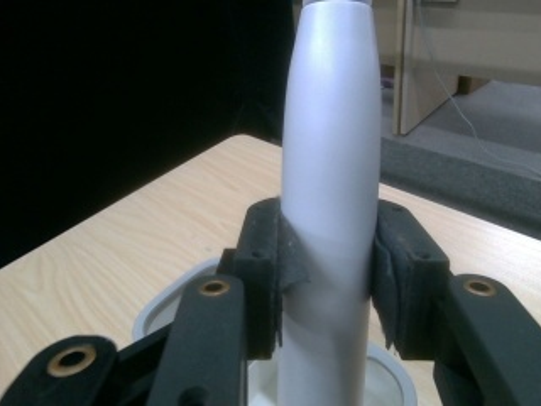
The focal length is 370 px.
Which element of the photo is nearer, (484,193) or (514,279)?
(514,279)

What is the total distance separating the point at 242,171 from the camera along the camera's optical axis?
20.87 inches

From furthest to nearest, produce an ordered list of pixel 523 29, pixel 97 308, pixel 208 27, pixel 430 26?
1. pixel 430 26
2. pixel 523 29
3. pixel 208 27
4. pixel 97 308

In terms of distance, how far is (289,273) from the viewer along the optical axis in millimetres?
83

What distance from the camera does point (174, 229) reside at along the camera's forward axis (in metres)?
0.45

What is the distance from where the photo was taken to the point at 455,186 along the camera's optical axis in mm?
1481

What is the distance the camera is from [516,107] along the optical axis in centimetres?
189.5

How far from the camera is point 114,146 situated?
90.8 centimetres

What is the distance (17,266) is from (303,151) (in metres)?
0.47

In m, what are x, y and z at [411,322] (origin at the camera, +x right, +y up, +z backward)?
(0.029, -0.025, -0.074)

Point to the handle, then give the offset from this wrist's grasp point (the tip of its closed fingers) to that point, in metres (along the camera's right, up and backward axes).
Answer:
[328,161], offset (-0.001, 0.018, 0.026)

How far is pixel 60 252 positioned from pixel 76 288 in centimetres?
7.4

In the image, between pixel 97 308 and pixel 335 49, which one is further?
pixel 97 308

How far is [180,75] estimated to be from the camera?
1.00 meters

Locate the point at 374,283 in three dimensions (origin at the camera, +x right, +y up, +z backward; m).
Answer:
(0.026, -0.020, -0.091)

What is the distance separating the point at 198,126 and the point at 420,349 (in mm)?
1087

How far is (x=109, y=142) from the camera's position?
35.28 inches

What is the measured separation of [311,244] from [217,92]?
3.624 ft
